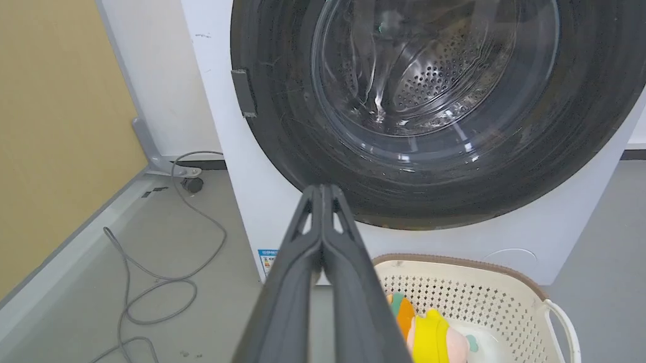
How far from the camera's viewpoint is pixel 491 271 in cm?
52.2

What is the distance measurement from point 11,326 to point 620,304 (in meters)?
1.34

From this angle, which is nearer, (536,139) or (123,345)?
(536,139)

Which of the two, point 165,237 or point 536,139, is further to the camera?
point 165,237

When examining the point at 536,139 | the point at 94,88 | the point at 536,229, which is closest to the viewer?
the point at 536,139

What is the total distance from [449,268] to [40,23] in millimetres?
1062

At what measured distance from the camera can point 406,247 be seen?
57.4cm

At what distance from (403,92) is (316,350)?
489mm

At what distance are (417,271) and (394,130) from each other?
269 millimetres

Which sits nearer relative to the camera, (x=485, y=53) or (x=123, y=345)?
(x=485, y=53)

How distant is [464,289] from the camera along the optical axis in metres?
0.56

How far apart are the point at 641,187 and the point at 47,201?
1663 millimetres

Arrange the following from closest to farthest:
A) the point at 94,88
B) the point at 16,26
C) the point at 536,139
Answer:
the point at 536,139
the point at 16,26
the point at 94,88

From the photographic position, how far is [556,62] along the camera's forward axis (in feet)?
1.20

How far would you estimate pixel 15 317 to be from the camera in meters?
0.69

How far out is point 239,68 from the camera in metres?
0.38

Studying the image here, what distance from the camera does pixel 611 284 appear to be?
2.054ft

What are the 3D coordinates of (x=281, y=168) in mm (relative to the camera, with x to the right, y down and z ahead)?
(-63, -20, 463)

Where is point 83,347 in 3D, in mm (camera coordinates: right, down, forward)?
(-512, 355, 642)

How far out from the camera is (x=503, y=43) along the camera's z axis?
39.8 centimetres

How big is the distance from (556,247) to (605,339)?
0.20 metres

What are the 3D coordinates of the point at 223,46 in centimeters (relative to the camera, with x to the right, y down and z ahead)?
(-13.1, -17.6, 39.4)

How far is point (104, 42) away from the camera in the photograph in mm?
884
